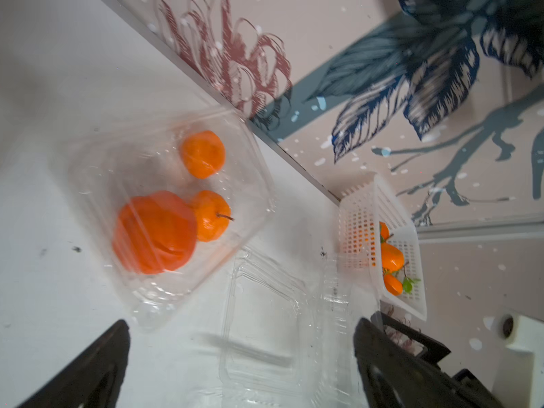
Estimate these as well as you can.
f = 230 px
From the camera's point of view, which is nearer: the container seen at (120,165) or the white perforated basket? the container
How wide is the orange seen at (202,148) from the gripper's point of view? roughly 0.057 m
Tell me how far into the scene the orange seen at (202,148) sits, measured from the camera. roughly 0.283 m
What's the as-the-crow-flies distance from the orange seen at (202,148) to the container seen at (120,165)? roughly 0.093 m
